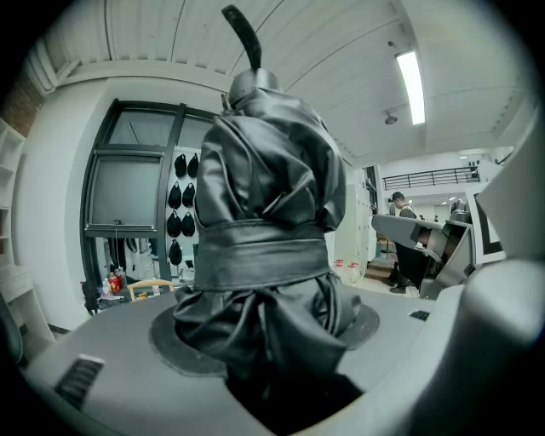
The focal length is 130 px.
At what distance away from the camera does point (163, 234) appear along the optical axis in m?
1.014

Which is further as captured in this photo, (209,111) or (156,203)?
(209,111)

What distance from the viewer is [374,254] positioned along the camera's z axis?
8.918 feet

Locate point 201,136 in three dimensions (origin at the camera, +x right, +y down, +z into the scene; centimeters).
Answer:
(-89.5, -105.1, 136.3)

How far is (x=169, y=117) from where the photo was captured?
1.068 m

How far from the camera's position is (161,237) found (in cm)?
99.7

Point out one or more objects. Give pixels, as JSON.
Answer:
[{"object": "umbrella", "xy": [266, 255]}]

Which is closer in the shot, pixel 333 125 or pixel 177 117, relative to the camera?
pixel 177 117

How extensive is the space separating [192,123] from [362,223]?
3.126 metres

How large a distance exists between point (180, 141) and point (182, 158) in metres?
0.312

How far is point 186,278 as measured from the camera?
4.152 ft

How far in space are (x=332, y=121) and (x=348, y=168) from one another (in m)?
1.625

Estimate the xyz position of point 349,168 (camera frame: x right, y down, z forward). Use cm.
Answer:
(211.7, -137.0, 304.5)

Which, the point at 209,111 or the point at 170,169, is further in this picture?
the point at 209,111

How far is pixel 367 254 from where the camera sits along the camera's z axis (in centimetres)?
235.9

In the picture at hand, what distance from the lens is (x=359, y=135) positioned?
2.047m

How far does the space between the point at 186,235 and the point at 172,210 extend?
11.56 inches

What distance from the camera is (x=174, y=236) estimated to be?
44.52 inches
